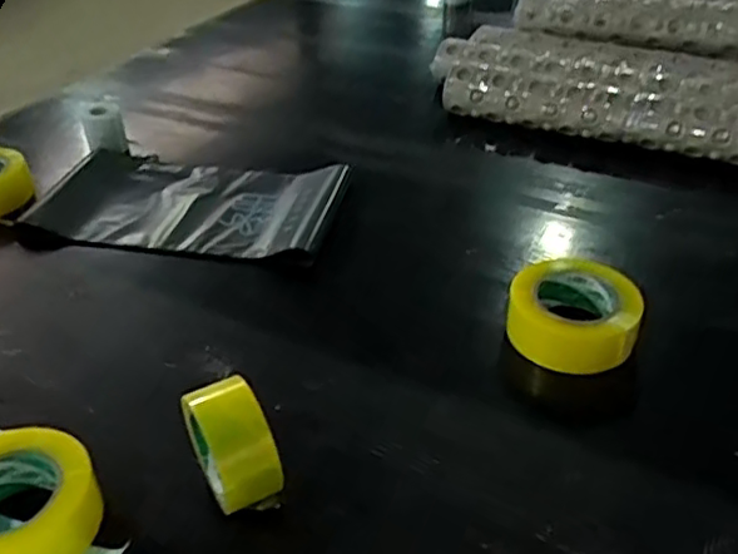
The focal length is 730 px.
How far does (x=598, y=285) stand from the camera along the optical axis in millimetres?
808

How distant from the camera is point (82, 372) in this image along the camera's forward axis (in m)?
0.72

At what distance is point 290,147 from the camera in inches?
50.23

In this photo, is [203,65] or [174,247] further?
[203,65]

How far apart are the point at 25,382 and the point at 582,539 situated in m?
0.53

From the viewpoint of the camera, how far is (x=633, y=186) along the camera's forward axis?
1203 mm

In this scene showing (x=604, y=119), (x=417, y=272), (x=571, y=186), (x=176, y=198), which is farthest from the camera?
(x=604, y=119)

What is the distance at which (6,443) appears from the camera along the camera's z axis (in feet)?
1.86

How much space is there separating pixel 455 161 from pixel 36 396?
0.76 meters

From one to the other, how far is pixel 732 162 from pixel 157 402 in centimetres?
114.1

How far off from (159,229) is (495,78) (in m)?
0.61

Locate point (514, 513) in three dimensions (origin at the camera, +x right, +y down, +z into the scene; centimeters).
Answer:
(11.8, 19.1, 59.8)

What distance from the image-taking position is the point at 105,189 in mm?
1032

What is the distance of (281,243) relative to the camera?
2.895ft

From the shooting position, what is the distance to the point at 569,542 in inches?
22.76

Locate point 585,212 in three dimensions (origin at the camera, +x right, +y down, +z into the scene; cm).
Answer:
(31.8, -9.5, 108.7)

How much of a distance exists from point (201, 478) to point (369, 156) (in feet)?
2.40

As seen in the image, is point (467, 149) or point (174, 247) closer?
point (174, 247)

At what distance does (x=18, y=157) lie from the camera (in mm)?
992

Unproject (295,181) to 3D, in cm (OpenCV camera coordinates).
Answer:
(-10.4, -13.5, 103.3)

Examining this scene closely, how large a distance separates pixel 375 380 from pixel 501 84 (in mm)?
685

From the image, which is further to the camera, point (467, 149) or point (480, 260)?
point (467, 149)

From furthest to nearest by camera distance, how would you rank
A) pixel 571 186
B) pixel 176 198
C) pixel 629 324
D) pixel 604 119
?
1. pixel 604 119
2. pixel 571 186
3. pixel 176 198
4. pixel 629 324
